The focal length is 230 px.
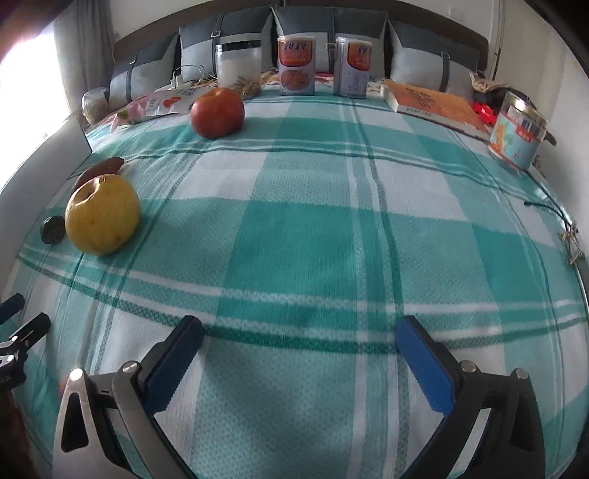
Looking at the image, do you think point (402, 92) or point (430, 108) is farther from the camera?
point (402, 92)

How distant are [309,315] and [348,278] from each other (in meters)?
0.030

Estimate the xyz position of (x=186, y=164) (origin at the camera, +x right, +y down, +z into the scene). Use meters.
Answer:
(-0.115, -0.092, 0.200)

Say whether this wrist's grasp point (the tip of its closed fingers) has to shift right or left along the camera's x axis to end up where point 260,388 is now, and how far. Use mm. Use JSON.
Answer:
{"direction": "left", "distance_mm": 18}

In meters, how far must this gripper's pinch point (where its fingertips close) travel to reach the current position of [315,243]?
0.045

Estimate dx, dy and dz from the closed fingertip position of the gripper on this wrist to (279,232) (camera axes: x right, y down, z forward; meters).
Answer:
(-0.013, -0.050, 0.015)

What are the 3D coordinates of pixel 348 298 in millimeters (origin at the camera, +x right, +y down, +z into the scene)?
(27, 24, 117)

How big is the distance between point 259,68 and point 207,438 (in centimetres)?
47.8

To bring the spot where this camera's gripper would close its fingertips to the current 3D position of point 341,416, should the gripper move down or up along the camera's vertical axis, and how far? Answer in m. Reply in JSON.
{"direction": "down", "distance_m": 0.037}

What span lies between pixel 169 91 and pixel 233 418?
1.723 ft

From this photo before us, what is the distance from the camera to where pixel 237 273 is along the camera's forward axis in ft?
0.416

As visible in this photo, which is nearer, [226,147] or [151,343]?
[151,343]

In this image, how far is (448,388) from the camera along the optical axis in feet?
0.175

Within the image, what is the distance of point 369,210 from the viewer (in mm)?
156

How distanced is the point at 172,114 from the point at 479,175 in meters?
0.502

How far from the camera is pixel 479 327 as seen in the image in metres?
0.101

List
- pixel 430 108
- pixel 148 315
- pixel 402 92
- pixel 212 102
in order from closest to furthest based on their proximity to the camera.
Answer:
pixel 148 315
pixel 212 102
pixel 430 108
pixel 402 92

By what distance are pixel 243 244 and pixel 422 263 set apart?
4.51 inches

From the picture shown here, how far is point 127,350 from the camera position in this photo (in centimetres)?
9.5

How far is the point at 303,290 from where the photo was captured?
12.0cm

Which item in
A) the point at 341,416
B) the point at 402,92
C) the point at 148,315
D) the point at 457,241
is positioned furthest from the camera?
the point at 402,92

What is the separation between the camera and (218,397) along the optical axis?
86 millimetres

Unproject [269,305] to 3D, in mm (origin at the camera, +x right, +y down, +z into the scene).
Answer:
(-15, 27, 116)

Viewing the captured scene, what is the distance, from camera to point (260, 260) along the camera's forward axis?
5.20 inches

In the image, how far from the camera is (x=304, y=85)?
1.025 ft

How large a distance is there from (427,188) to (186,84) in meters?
1.233
